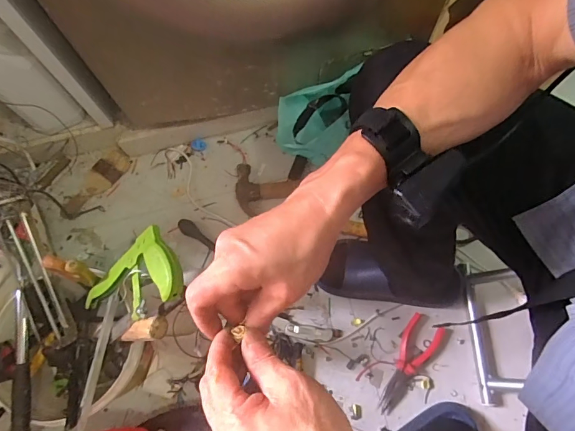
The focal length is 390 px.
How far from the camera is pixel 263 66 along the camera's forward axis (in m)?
0.650

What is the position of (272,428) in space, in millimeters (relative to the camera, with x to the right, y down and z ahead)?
(-10, 136, 247)

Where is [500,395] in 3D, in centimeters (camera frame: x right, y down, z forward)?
(38.0, 32.2, 68.7)

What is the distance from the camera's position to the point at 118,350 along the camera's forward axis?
0.602 m

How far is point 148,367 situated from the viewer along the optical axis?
27.02 inches

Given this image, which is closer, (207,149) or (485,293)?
(485,293)

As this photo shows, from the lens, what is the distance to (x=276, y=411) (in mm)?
255

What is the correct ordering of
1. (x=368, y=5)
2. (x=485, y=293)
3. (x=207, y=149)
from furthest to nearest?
(x=207, y=149) > (x=485, y=293) > (x=368, y=5)

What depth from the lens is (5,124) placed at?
0.826 m

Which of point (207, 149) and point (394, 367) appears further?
point (207, 149)

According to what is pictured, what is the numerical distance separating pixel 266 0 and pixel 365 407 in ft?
2.245

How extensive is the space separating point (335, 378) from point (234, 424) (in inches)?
19.88

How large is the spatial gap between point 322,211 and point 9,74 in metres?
0.648

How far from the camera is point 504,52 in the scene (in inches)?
11.84

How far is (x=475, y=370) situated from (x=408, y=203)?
569 millimetres

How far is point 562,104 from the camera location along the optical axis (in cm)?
40.5

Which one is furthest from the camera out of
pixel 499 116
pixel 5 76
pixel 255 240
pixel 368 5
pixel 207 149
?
pixel 207 149

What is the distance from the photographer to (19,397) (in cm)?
55.1

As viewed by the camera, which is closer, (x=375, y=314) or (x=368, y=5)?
(x=368, y=5)

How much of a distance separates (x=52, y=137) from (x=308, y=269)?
75.2 centimetres

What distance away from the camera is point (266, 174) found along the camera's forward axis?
2.763 ft

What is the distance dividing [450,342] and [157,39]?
724 millimetres

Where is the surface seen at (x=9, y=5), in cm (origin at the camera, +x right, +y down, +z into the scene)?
(-37.5, -28.3, 51.9)
